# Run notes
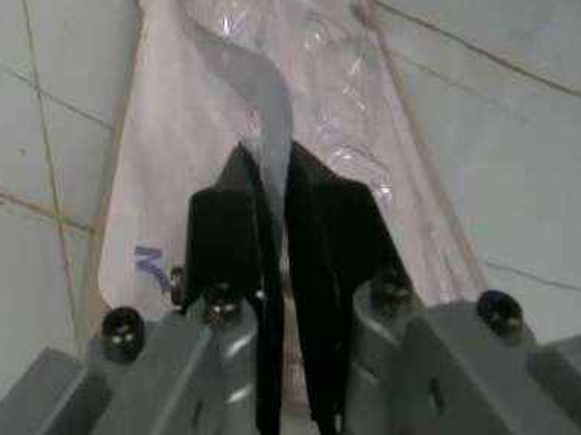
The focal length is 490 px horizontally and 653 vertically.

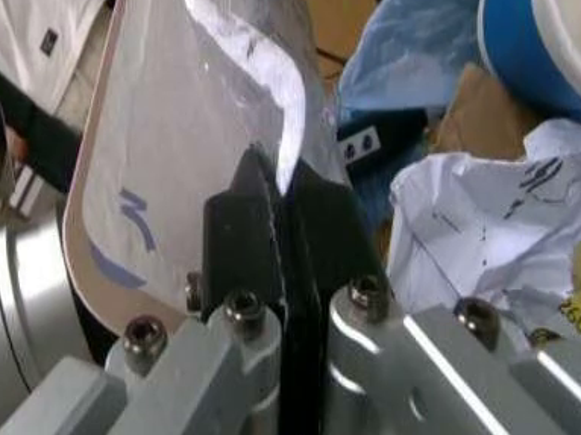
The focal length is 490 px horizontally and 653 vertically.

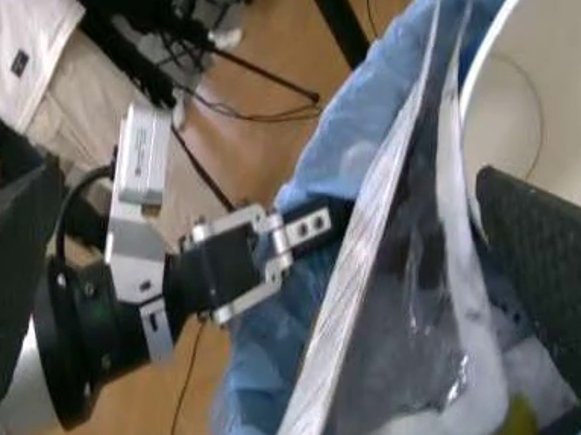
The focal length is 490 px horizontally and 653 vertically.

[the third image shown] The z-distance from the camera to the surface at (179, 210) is 1344 mm.
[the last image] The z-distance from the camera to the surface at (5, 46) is 1061 mm.
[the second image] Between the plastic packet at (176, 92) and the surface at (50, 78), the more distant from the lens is the surface at (50, 78).
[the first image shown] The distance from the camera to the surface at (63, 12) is 155 mm.
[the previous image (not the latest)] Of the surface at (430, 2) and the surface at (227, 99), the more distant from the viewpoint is the surface at (430, 2).
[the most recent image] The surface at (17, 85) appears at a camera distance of 1101 mm.
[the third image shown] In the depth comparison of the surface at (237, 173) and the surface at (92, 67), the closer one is the surface at (92, 67).
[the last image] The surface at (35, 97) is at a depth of 1125 mm.
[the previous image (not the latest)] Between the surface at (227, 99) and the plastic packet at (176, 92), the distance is 17 mm.
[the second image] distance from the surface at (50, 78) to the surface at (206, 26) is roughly 1169 mm
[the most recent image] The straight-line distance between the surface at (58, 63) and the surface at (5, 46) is 125 mm.
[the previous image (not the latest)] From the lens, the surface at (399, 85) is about 272 mm away.
